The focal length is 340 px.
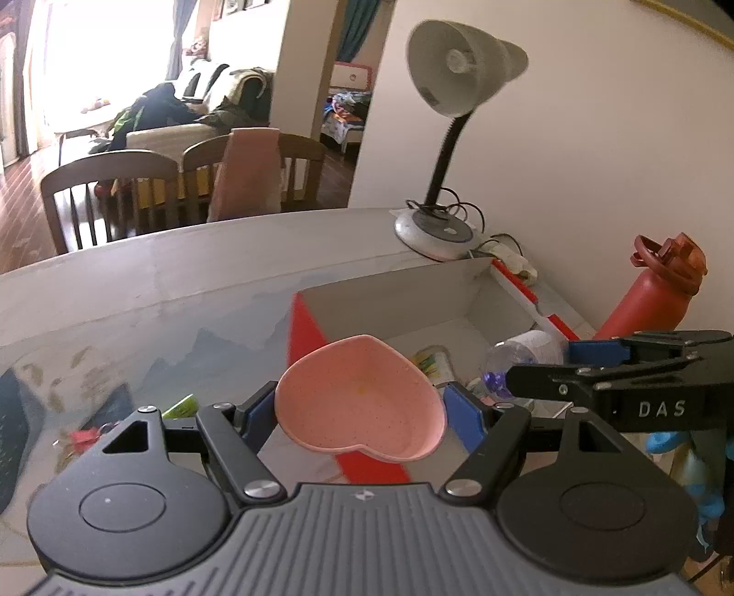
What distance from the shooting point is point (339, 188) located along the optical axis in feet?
8.554

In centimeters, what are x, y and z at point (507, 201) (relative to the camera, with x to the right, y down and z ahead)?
(33.8, -24.5, 73.8)

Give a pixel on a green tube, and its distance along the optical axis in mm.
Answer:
(181,406), 286 mm

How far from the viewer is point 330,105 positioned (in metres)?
3.264

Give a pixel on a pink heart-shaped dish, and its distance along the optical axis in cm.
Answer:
[360,399], 14.6 cm

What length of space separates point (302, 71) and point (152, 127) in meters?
0.933

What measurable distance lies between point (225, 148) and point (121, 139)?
125.3 centimetres

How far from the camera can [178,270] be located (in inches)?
17.56

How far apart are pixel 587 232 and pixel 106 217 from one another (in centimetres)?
231.4

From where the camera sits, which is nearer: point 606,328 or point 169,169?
point 606,328

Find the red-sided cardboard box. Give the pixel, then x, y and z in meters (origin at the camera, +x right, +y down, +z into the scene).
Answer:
(390,294), at (0.029, -0.012, 0.378)

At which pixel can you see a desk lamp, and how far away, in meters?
(441,229), 0.634 meters

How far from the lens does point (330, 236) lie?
591 millimetres

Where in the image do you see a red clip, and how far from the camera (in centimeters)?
(85, 436), 22.5 centimeters

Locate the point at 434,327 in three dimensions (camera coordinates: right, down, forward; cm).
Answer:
(9.7, 3.0, 46.6)

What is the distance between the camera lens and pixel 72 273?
15.27 inches

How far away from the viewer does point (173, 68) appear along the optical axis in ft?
9.859

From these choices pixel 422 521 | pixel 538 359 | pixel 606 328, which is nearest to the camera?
pixel 422 521

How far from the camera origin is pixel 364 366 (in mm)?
151

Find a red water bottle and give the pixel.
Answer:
(652,294)

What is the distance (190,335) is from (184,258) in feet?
0.518

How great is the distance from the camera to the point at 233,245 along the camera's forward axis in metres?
0.516

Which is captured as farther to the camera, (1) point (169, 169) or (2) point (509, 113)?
(1) point (169, 169)
